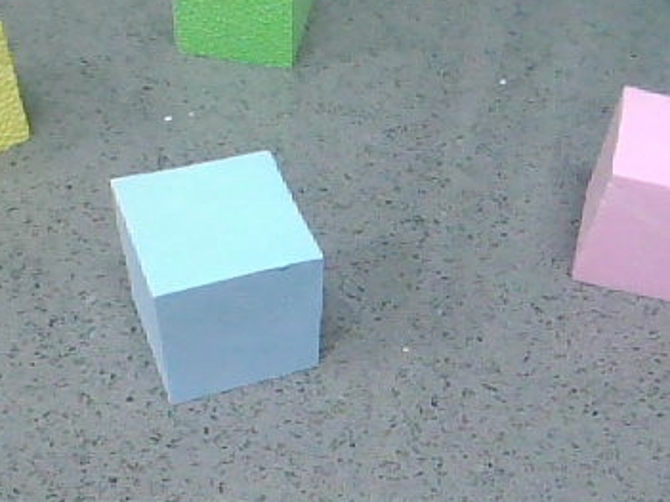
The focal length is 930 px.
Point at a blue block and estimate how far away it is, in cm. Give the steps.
Position in the image: (224, 256)
Edge pixels: (204, 162), (250, 383)
Span in pixels = √((250 − 204)² + (383 − 162)²) = 226 px
Physical span ≈ 8.3 cm
Depth = focal length × physical span ÷ span in pixels = 930 × 8.3 ÷ 226 = 34.2 cm
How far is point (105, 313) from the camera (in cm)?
37.7
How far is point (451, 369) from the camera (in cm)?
37.3
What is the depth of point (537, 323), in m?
0.39
